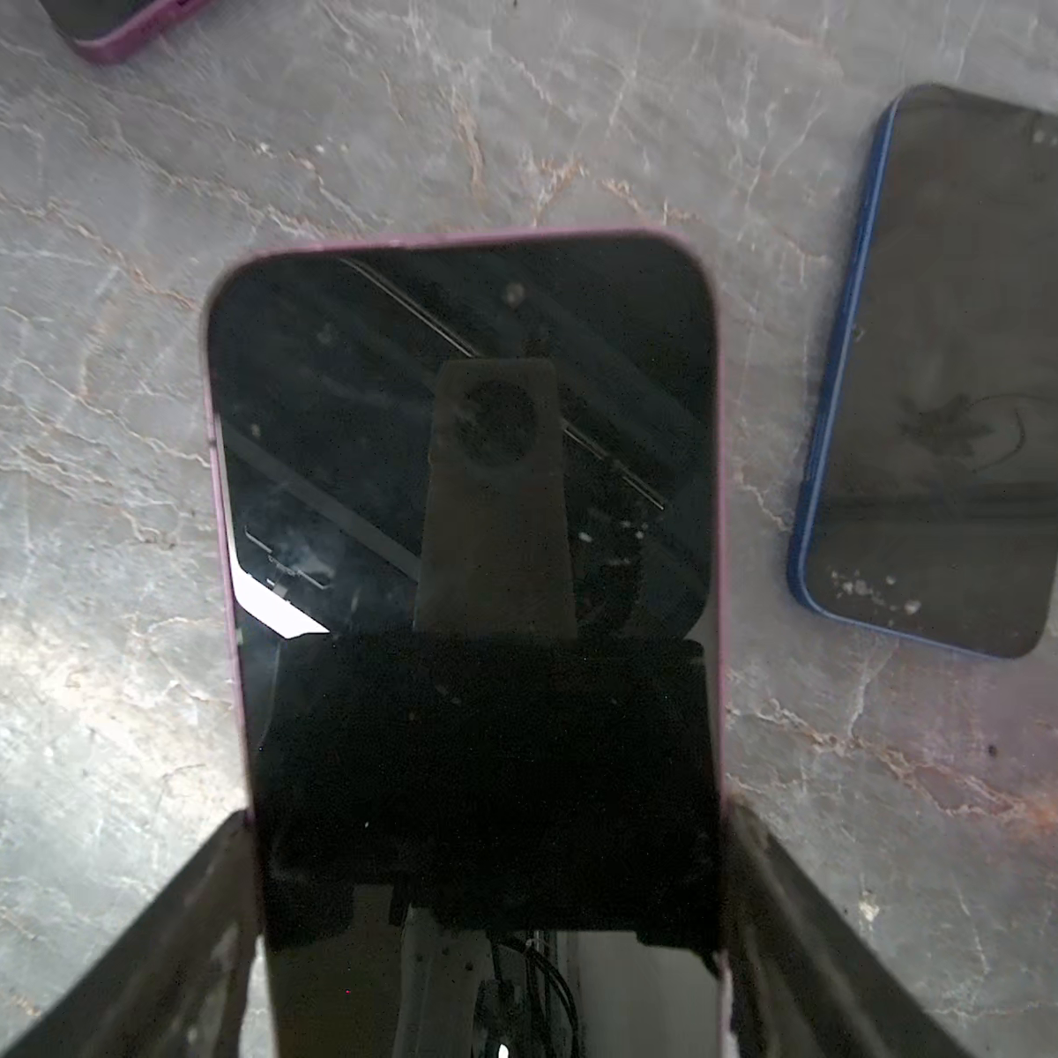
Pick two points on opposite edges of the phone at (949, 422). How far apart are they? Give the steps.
True span: about 14.6 cm
Opposite edges: (907, 636), (1013, 105)
Apparent span = sqrt((1013 - 907)^2 + (636 - 105)^2) = 541 px
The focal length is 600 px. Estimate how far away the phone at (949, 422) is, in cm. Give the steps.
Distance from the camera = focal length * true span / apparent span = 600 * 14.6 / 541 = 16.2 cm
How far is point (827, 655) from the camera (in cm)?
17.0
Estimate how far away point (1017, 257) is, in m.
0.17
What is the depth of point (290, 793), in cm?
8.9
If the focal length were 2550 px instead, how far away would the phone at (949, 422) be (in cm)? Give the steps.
Distance from the camera = focal length * true span / apparent span = 2550 * 14.6 / 541 = 68.8 cm
